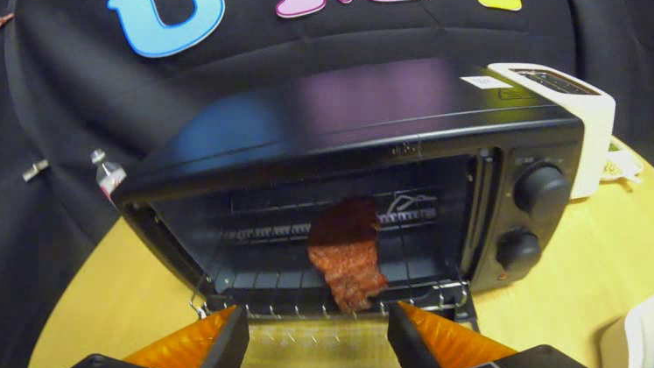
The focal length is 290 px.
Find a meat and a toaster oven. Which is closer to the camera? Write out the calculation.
Meat: pixel (347, 258), depth: about 20.4 cm
Toaster oven: pixel (270, 130), depth: about 17.4 cm
Comparison: 17.4 < 20.4
Closer: toaster oven
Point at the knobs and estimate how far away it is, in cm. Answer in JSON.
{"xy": [539, 190], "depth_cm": 12.1}
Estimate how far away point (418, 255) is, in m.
0.250
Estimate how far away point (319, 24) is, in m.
0.514
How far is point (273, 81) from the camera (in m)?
0.591
